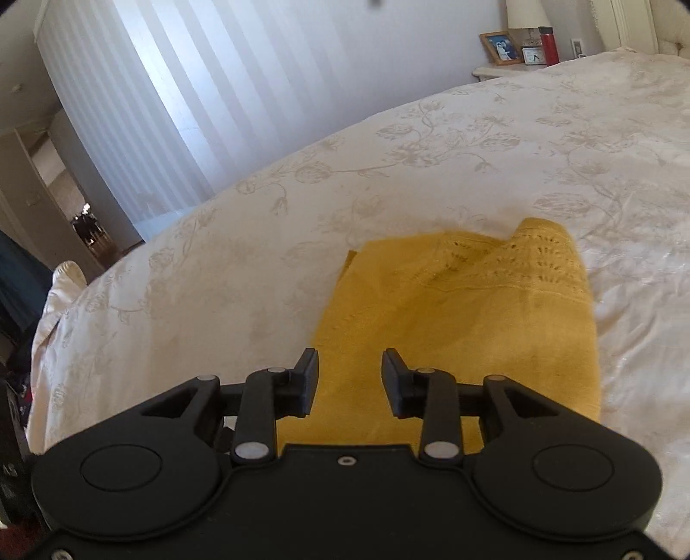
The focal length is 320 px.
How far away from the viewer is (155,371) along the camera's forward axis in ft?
0.974

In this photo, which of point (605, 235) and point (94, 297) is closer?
point (605, 235)

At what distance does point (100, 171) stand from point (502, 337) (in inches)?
82.60

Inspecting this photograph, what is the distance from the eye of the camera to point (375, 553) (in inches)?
1.32

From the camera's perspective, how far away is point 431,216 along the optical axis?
0.322 metres

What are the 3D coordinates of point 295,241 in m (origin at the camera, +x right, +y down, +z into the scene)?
(-0.064, -0.050, 0.380)

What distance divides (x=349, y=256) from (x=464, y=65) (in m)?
1.344

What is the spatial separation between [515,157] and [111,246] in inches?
157.88

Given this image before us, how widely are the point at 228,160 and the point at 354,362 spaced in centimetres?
110.4

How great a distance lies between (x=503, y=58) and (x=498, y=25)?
23.5cm

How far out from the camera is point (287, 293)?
1.040ft

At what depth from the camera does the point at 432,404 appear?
76mm

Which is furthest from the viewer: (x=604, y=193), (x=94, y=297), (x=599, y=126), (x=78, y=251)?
(x=78, y=251)

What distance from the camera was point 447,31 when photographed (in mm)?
1012

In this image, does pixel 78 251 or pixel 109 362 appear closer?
pixel 109 362

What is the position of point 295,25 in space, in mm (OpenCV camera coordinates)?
(-194, -927, 876)

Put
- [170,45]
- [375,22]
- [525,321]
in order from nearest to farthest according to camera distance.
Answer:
[525,321]
[170,45]
[375,22]

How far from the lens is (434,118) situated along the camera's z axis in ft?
1.554

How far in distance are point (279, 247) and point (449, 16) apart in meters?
1.345

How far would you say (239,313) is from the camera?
0.320m

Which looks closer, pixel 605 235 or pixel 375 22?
pixel 605 235

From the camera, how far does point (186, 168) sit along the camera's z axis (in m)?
1.092

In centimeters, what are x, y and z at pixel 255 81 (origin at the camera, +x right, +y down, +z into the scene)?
(-33.6, -72.1, 95.5)
